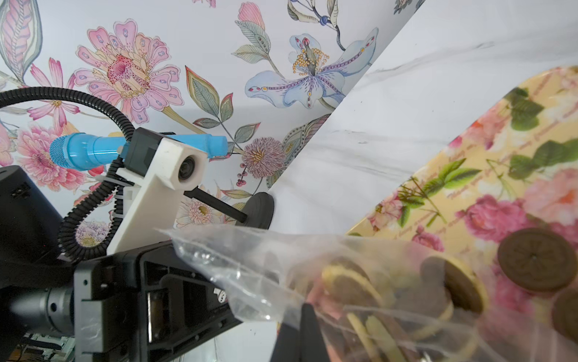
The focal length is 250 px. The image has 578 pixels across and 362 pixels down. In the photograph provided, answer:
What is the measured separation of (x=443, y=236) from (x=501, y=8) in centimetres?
21.3

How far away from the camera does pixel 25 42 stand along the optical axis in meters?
0.368

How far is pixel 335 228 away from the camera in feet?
0.873

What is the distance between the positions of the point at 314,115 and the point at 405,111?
0.739 ft

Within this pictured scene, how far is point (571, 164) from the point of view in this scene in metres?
0.129

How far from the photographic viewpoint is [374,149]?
275 millimetres

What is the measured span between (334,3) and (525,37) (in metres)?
0.272

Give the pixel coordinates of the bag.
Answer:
(393, 313)

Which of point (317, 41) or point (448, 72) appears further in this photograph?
point (317, 41)

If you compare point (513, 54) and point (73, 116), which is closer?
point (513, 54)

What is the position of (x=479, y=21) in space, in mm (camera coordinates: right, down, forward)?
(189, -146, 234)

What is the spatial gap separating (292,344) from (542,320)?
129 mm

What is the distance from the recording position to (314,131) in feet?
1.591

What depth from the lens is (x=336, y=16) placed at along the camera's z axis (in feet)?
1.277

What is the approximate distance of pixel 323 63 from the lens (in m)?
0.423

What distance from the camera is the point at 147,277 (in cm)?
14.4

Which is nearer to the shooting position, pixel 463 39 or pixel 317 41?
pixel 463 39

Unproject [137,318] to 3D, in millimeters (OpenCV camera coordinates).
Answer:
(-86, 73, 144)
